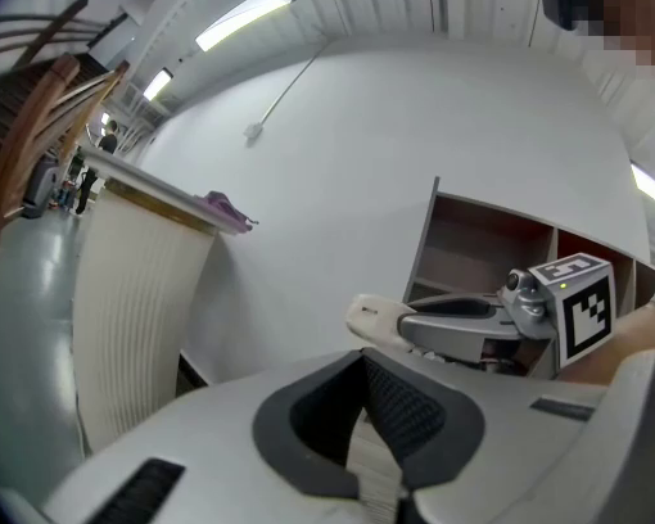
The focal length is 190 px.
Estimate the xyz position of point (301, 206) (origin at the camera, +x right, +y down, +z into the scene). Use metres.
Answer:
(-0.102, -0.213, 0.723)

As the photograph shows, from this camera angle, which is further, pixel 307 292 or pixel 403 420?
pixel 307 292

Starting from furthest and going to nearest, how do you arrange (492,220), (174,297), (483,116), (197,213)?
(483,116) > (492,220) > (174,297) > (197,213)

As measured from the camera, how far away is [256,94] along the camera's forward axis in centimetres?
119.1

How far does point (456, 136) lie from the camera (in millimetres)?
535

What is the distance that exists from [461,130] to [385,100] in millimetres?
380

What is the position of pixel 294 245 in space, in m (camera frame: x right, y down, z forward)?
(-0.117, -0.057, 0.689)

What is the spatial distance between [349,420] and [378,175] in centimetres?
68.5

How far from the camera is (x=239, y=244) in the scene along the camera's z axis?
802 millimetres

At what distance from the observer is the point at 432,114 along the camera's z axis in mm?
591

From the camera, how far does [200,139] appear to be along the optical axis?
4.352ft

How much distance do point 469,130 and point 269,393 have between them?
2.921ft

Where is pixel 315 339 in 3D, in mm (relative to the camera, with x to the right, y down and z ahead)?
(-40, 241, 583)

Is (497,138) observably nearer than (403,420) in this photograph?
No

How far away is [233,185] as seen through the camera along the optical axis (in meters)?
0.934

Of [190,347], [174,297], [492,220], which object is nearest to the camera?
[174,297]

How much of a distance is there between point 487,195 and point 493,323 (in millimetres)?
553

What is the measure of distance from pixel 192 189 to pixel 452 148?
4.811ft

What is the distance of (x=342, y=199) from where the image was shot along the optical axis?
65.8 cm

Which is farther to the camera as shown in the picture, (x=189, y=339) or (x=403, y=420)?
(x=189, y=339)

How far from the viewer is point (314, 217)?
2.250ft

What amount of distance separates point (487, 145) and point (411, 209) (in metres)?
0.393

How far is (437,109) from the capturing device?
0.587 metres
